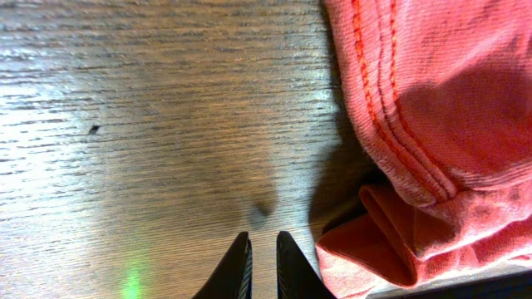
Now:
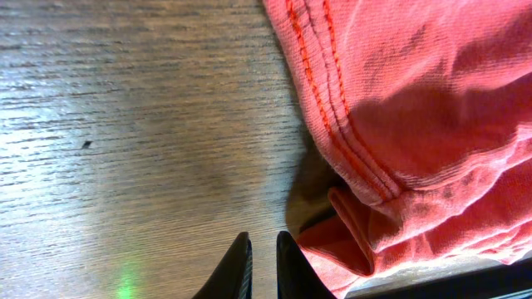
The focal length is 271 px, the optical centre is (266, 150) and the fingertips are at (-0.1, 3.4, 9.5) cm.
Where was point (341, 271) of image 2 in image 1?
[364, 275]
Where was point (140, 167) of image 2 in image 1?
[153, 157]
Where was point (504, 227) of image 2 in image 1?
out of view
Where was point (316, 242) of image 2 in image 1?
[342, 244]
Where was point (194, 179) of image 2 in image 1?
[213, 173]
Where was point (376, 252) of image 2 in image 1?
[422, 260]
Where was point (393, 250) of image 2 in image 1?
[437, 257]
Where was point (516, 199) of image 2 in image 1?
out of view
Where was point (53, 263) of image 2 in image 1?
[57, 260]
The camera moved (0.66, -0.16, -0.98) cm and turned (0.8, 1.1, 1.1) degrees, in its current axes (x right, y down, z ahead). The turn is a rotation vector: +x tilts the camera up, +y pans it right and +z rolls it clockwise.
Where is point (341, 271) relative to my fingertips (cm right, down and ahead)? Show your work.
In image 1: (364, 275)
Lens distortion: small
Corrected for the turn = (364, 275) rotated by (-0.8, -1.1, -1.1) degrees = (361, 277)
Shift in x = 361 - 341 = 20 px
Pixels from centre = 361 - 266 = 95 px
Depth = (focal length × move right - pixels from centre × move ahead) / shift = (271 × 0.66 - 95 × (-0.98)) / 20 = (178.86 - (-93.1)) / 20 = 271.96 / 20 = 13.6 cm
Right of the camera = (x - centre x) × depth / focal length = (341 - 266) × 13.6 / 271 = 3.8 cm
Down from the camera = (y - centre y) × depth / focal length = (271 - 150) × 13.6 / 271 = 6.1 cm
Offset = (right, down, depth) - fingertips = (3.8, 6.1, 13.6) - (-0.1, 3.4, 9.5) = (3.9, 2.7, 4.1) cm
Between the fingers? no
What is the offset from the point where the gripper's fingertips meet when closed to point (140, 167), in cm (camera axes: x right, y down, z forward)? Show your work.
In image 1: (153, 157)
Lens distortion: small
Corrected for the turn = (153, 157) rotated by (-0.8, -1.1, -1.1) degrees = (147, 163)
Shift in x = 147 - 140 = 7 px, too small to triangulate
Depth by eye ≈ 7.7 cm
Right of the camera = (x - centre x) × depth / focal length = (140 - 266) × 7.7 / 271 = -3.6 cm
Down from the camera = (y - centre y) × depth / focal length = (167 - 150) × 7.7 / 271 = 0.5 cm
Offset = (right, down, depth) - fingertips = (-3.6, 0.5, 7.7) - (-0.1, 3.4, 9.5) = (-3.5, -2.9, -1.8) cm
Between the fingers? no
